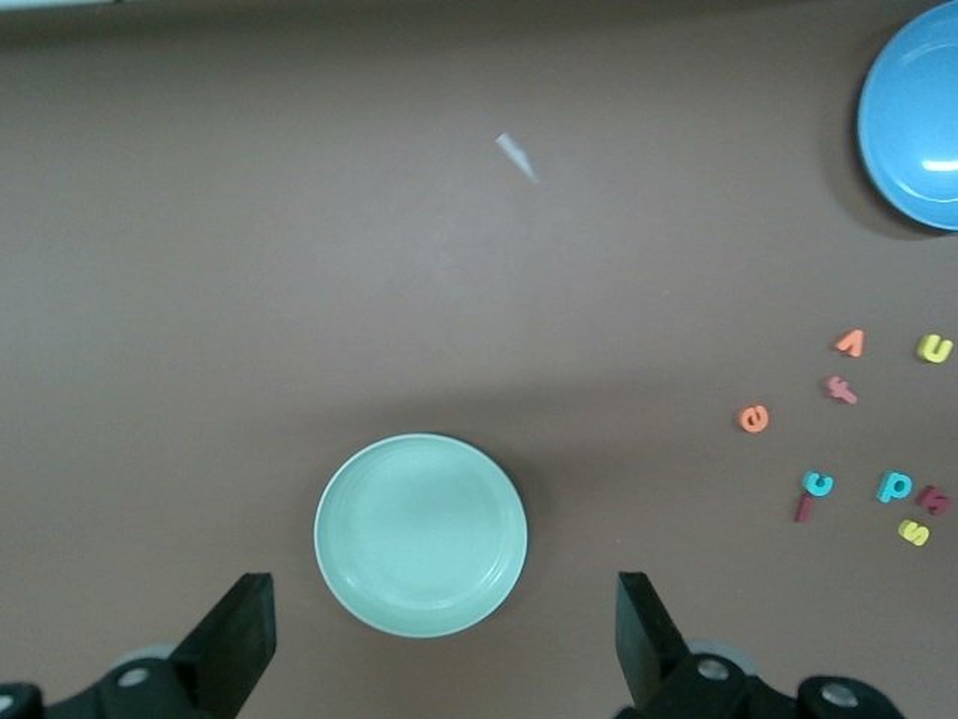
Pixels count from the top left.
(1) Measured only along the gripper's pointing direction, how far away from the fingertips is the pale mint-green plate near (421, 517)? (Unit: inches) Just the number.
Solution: 15.2
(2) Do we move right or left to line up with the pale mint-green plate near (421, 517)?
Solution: left
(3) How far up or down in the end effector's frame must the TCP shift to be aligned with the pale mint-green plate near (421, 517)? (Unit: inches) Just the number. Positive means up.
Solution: -4.6
